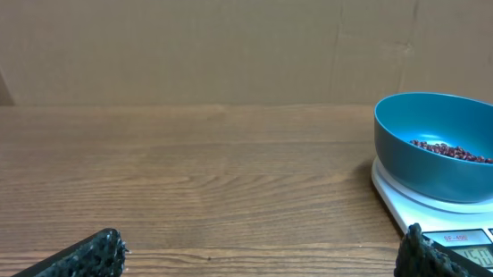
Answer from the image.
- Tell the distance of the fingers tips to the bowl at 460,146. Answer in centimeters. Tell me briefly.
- roughly 37.8 cm
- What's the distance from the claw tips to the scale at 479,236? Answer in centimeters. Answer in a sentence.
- The gap is 28.3 cm.
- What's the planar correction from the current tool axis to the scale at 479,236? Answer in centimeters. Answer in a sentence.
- You'd move 20.8 cm right and 13.2 cm down.
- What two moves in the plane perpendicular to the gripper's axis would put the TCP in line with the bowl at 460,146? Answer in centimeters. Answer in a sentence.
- It's 25.4 cm right and 9.7 cm down.
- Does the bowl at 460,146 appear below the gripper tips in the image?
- No.
